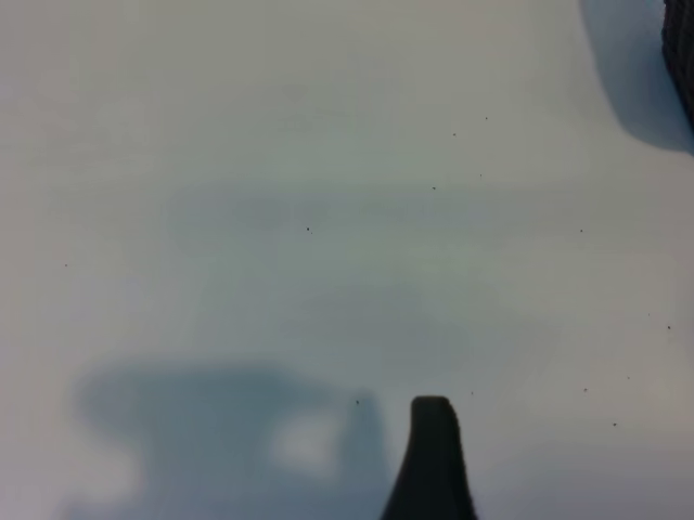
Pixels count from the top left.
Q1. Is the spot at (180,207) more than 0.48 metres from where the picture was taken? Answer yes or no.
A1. No.

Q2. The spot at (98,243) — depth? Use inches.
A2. 13.4 inches.

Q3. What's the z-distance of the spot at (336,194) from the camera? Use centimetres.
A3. 36.1 centimetres.

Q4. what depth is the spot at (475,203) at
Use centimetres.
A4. 35.8 centimetres.

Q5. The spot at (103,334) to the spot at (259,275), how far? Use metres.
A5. 0.091 metres.

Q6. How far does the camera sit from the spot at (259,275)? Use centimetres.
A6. 33.1 centimetres.

